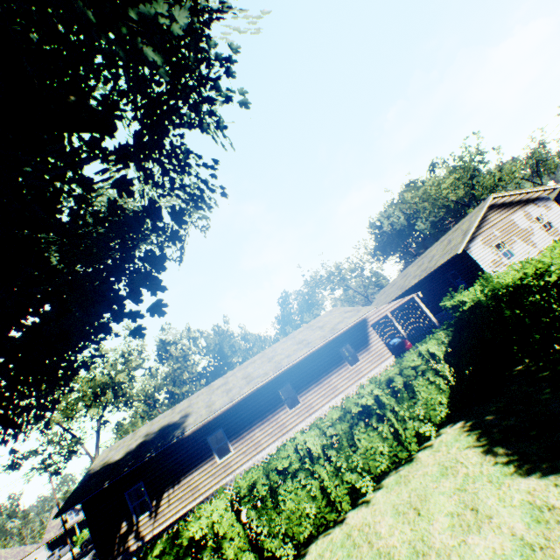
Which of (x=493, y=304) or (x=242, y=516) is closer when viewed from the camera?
(x=493, y=304)

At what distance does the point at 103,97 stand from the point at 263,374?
15.8 m

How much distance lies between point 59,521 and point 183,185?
242 ft

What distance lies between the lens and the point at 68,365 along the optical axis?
8984mm

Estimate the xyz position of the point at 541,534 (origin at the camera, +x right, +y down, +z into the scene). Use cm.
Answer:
(386, 376, 414)

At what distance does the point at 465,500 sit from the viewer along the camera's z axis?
5578 mm

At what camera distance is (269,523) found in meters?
7.24

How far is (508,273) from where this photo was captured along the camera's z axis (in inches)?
340

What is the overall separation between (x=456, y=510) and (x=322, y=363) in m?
13.7

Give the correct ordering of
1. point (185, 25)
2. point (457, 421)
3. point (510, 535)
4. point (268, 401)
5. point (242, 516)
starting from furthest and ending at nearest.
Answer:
point (268, 401) > point (242, 516) > point (457, 421) > point (185, 25) > point (510, 535)

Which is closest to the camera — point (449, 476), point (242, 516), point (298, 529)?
point (449, 476)

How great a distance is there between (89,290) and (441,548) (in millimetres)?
10333

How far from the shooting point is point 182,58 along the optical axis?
23.2 feet

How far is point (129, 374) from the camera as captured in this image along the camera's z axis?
35812 mm

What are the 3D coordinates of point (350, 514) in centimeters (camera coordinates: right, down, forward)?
(190, 633, 757)

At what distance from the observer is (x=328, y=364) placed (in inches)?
754

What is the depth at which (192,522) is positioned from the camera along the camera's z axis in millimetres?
7215

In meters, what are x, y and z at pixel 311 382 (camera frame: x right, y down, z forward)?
(2.12, 6.83, 18.61)

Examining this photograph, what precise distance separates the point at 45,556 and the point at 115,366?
5658 centimetres

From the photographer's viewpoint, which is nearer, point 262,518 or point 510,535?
point 510,535

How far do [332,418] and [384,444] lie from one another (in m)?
1.59

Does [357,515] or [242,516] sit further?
[242,516]

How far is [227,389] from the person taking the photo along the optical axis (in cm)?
1914
